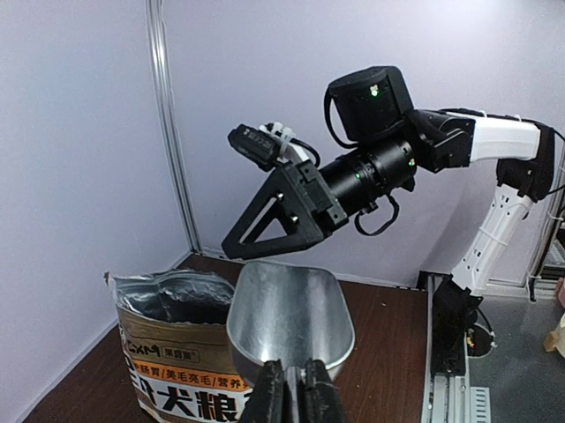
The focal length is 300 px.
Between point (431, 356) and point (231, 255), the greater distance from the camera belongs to point (431, 356).
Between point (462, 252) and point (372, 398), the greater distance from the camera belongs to point (462, 252).
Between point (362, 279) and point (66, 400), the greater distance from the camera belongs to point (362, 279).
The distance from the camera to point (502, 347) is 19 inches.
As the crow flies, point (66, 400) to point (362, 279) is 31 inches.
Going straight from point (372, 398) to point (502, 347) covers 12 inches.
